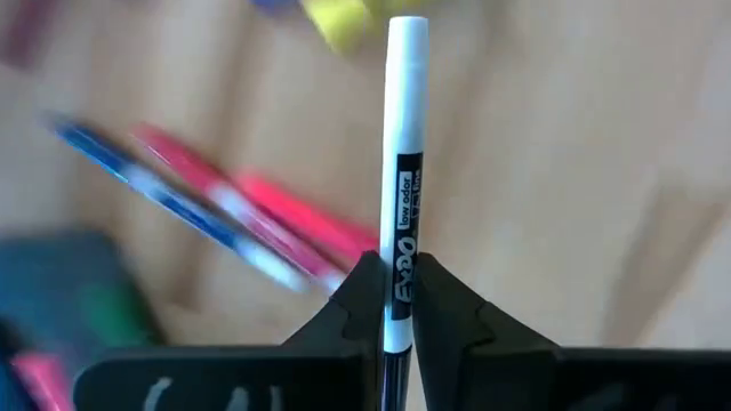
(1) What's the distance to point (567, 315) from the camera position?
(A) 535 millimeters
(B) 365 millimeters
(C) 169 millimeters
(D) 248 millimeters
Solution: C
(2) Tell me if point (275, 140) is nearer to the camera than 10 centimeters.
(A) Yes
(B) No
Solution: B
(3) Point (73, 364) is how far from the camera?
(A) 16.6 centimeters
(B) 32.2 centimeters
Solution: A
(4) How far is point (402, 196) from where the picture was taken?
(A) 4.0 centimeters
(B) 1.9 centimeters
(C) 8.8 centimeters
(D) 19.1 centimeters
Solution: C
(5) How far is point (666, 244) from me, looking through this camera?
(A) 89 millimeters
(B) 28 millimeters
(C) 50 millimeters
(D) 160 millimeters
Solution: D
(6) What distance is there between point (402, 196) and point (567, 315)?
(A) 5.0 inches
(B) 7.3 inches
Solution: A
